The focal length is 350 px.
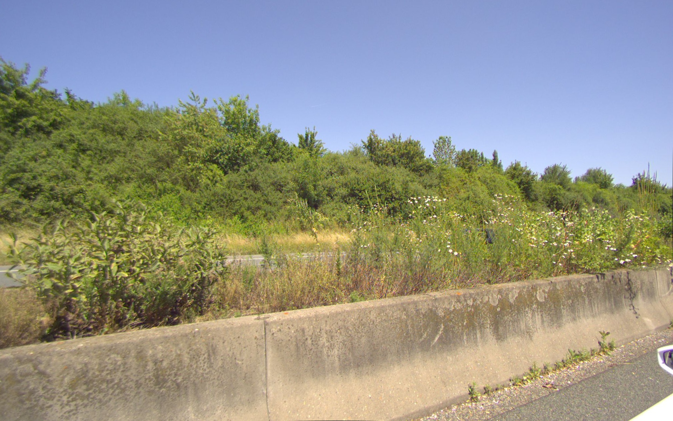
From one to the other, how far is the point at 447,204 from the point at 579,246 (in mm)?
29976

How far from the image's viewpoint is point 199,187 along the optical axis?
23.7 metres

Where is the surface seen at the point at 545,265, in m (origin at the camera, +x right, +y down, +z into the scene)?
(2.45, 0.59, 4.09)

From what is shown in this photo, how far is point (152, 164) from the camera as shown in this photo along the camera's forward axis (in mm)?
23479

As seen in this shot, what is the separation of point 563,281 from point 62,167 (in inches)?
953

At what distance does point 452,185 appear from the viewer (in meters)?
36.6

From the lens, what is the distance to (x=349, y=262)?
406cm

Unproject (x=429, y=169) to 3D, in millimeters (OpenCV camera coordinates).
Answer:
(10130, -4693, 38501)

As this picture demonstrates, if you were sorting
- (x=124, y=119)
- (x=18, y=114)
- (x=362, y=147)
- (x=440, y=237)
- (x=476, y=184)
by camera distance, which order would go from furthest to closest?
(x=476, y=184)
(x=362, y=147)
(x=124, y=119)
(x=18, y=114)
(x=440, y=237)

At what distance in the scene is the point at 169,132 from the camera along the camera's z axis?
85.2ft

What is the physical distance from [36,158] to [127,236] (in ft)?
78.5

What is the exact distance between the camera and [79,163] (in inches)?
835

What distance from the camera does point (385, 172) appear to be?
33.0 meters

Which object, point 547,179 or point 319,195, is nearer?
point 319,195

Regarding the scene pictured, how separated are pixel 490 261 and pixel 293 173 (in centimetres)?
2513

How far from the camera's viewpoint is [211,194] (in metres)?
24.1

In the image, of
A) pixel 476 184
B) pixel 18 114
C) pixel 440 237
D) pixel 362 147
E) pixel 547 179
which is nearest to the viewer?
pixel 440 237

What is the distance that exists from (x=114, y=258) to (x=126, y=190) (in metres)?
21.9

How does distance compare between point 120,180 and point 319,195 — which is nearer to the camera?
point 120,180

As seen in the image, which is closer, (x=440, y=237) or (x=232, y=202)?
(x=440, y=237)

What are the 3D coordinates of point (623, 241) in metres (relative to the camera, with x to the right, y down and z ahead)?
(4.34, 0.41, 5.28)

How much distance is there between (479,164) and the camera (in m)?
45.1

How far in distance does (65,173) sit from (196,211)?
7.27 m
